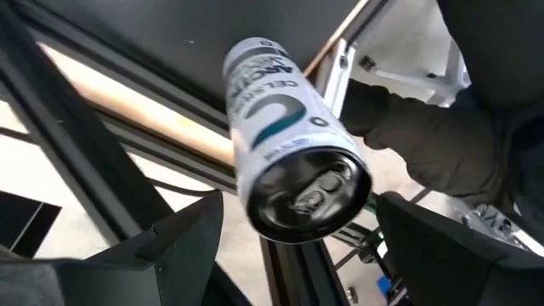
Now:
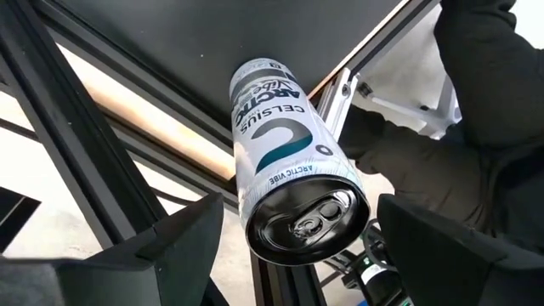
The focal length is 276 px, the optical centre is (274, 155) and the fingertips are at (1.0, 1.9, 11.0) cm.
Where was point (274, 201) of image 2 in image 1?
[272, 178]
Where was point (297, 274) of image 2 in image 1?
[307, 253]
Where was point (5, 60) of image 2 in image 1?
out of view
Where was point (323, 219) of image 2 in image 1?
[325, 193]
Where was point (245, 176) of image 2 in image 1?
[240, 156]
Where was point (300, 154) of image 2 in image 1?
[294, 128]
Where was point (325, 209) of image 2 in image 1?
[325, 182]
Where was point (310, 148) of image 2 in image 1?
[304, 121]
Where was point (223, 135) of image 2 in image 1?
[221, 120]
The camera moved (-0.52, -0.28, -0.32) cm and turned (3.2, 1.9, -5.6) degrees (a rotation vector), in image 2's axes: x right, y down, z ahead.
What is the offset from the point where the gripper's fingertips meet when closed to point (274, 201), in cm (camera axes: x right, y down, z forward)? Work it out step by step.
Match in image 1: (272, 178)
Lens distortion: small, but the shift is too small to rely on once the turn is undone
Depth by eye ≈ 10.6 cm
Right of the camera = (x − centre x) × depth / focal length = (274 − 274) × 10.6 / 276 = 0.0 cm
Down from the camera = (y − centre y) × depth / focal length = (201 − 155) × 10.6 / 276 = 1.8 cm
Offset = (right, down, depth) − fingertips = (0.0, 1.8, 10.6) − (1.0, 1.9, 11.0) = (-1.0, -0.1, -0.4) cm
Would closing now pinch that exact spot? yes
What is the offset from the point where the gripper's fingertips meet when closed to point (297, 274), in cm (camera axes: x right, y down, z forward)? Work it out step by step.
Match in image 1: (307, 253)
Lens distortion: small
Without the rotation = (307, 253) rotated by (-3.2, -1.9, 5.6) degrees = (288, 273)
Shift in x = 288 − 297 = -9 px, too small to triangulate
Depth by eye ≈ 14.6 cm
Right of the camera = (x − centre x) × depth / focal length = (297 − 274) × 14.6 / 276 = 1.2 cm
Down from the camera = (y − centre y) × depth / focal length = (274 − 155) × 14.6 / 276 = 6.3 cm
Offset = (right, down, depth) − fingertips = (1.2, 6.3, 14.6) − (1.0, 1.9, 11.0) = (0.2, 4.4, 3.6) cm
Would closing now pinch that exact spot? no
